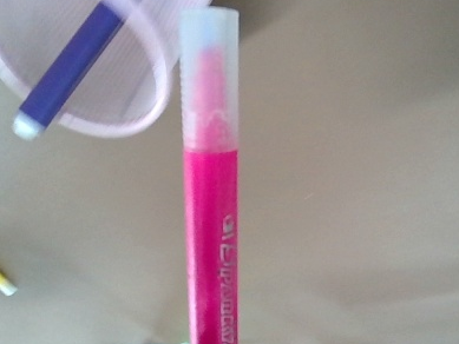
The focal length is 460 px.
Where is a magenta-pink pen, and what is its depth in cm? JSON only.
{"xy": [210, 27], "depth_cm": 11.3}
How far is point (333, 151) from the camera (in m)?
0.349
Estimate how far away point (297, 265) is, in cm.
49.1
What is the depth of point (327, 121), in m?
0.327
